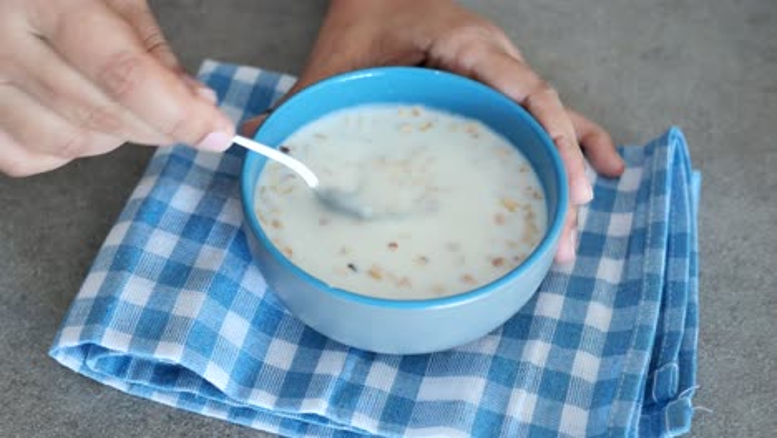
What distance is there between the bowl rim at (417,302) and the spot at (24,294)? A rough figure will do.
about 21 centimetres
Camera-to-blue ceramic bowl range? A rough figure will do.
about 66 centimetres
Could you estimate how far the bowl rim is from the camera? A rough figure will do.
about 66 centimetres
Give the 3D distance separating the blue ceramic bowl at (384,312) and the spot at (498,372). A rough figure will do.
about 7 centimetres
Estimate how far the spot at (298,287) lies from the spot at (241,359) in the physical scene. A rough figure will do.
about 5 centimetres
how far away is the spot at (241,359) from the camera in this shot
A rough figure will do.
about 70 centimetres
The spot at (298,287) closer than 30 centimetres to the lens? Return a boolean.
false
